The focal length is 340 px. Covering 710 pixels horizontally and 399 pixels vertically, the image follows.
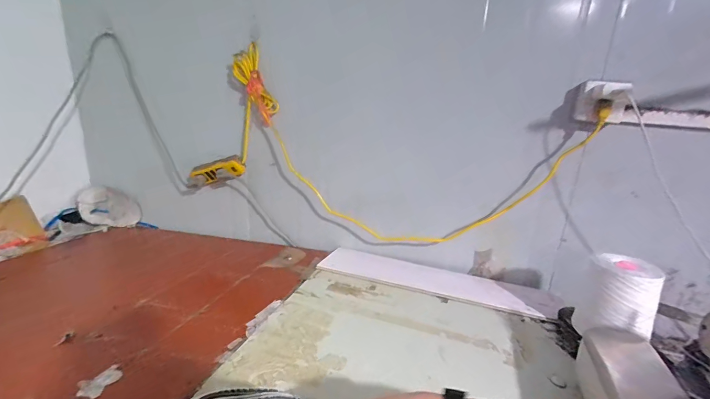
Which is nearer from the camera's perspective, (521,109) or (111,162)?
(521,109)

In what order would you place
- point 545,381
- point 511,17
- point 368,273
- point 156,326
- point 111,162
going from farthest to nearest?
point 111,162 > point 368,273 > point 511,17 > point 156,326 > point 545,381

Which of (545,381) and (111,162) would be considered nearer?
(545,381)

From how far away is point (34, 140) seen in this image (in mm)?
1088

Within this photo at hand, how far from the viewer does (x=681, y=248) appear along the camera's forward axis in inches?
30.19

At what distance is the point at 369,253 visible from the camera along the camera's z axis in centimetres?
104.8

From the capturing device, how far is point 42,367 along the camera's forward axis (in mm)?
561

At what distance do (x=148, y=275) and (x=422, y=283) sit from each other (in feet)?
2.74

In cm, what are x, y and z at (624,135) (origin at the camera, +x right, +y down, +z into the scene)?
(55.9, -13.2, 69.6)

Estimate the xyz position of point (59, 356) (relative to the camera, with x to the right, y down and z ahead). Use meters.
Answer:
(-0.518, 0.275, 0.588)

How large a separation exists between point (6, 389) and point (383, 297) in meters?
0.67

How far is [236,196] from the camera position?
112.6 centimetres

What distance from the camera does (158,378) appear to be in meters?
0.55

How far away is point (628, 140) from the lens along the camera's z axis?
0.70 metres

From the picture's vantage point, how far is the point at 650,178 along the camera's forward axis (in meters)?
0.66

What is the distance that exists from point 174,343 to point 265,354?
175mm

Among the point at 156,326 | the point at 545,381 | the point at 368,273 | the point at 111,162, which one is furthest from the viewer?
the point at 111,162

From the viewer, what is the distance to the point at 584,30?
2.257 ft

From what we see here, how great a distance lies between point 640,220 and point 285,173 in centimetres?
93.2

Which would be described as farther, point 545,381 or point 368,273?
point 368,273

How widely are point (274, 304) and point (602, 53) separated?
86.5cm

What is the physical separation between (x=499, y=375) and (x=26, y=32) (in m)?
1.58

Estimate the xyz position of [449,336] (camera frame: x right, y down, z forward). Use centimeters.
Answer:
(19.2, 27.9, 68.1)
